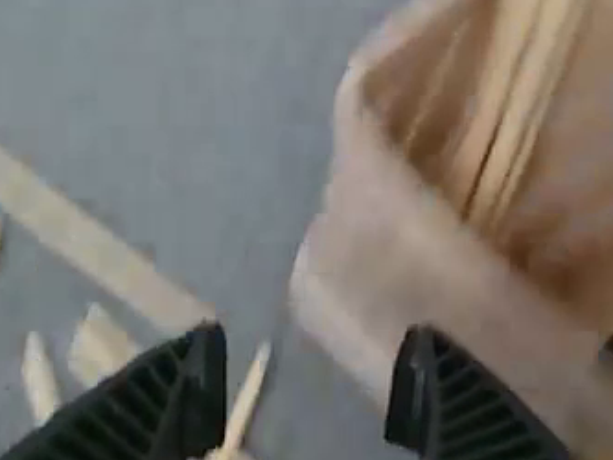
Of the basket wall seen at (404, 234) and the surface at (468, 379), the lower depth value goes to the surface at (468, 379).
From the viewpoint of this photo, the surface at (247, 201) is 322 mm away.
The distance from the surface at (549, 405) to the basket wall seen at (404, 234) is 50 mm.
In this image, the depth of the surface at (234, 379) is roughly 301 mm.
